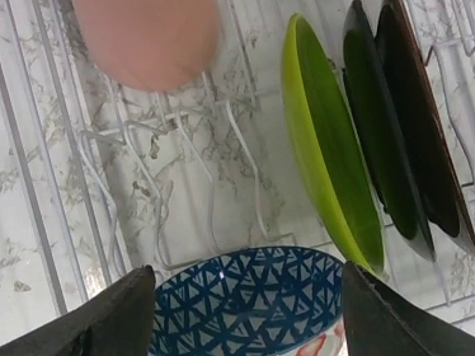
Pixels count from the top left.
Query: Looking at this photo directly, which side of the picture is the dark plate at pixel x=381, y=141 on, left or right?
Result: right
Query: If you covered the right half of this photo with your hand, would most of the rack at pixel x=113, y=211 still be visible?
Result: yes
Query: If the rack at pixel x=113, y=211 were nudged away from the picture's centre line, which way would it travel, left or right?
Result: left
